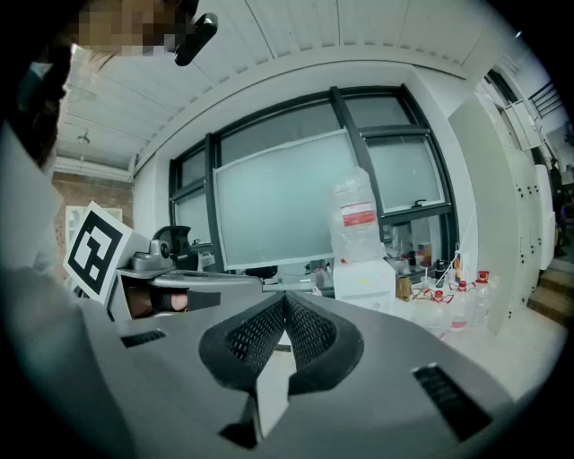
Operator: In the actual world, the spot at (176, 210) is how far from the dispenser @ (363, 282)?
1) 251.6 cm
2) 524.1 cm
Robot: 1) 251.6 cm
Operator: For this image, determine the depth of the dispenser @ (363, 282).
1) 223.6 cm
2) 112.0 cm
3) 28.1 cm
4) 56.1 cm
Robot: 4) 56.1 cm
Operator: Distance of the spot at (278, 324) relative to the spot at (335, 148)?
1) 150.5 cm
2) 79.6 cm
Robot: 1) 150.5 cm
